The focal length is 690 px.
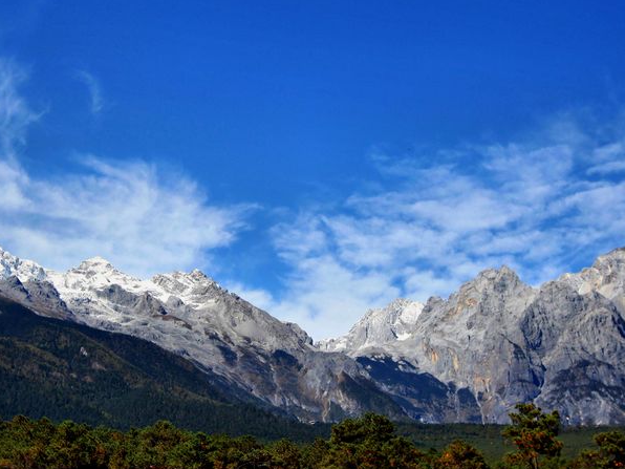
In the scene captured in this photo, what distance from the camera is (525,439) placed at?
165 ft

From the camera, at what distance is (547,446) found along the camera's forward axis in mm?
50105

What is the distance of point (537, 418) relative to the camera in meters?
52.5

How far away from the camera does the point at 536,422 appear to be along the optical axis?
169 ft

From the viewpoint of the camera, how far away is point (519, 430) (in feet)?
167
